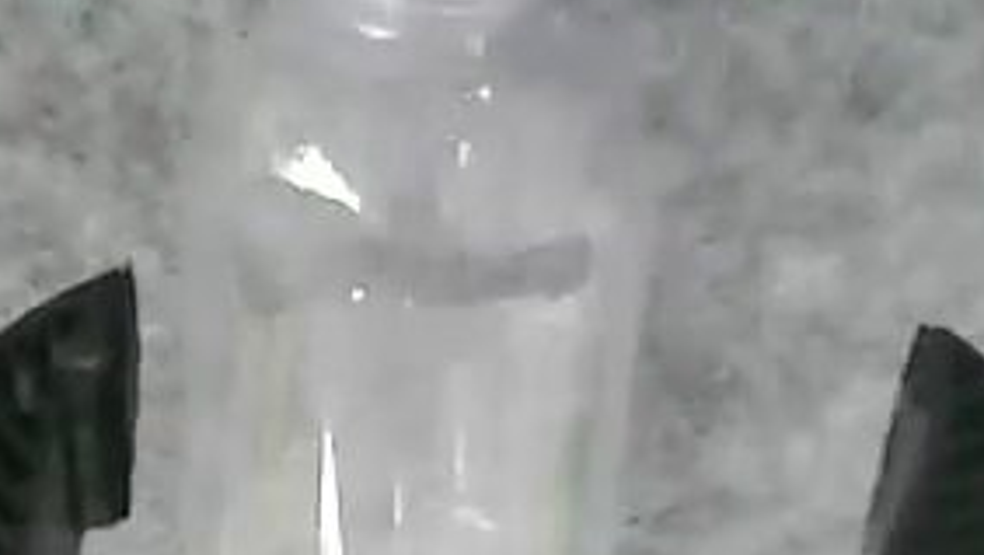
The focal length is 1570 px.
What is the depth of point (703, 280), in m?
0.17
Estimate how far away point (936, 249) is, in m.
0.17
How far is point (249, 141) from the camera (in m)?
0.16
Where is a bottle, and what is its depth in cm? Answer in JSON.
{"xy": [416, 186], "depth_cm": 15.4}
